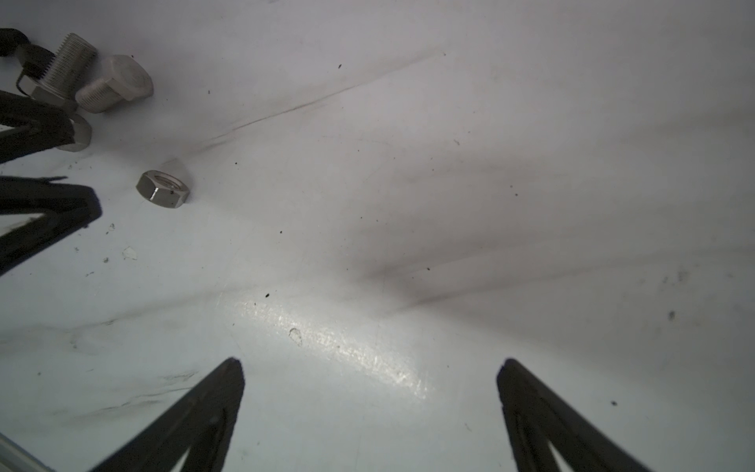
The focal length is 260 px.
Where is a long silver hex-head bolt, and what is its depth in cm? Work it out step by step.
Location: (124, 82)
Edges: (75, 94), (145, 70)
Span in pixels = sqrt((145 - 75)**2 + (94 - 70)**2) = 74 px
Actual span ~ 5.1 cm
Distance = focal length * actual span / span in pixels = 260 * 5.1 / 74 = 17.9 cm
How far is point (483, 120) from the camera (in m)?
0.14
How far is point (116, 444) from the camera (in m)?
0.19
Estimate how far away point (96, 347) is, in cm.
19.7
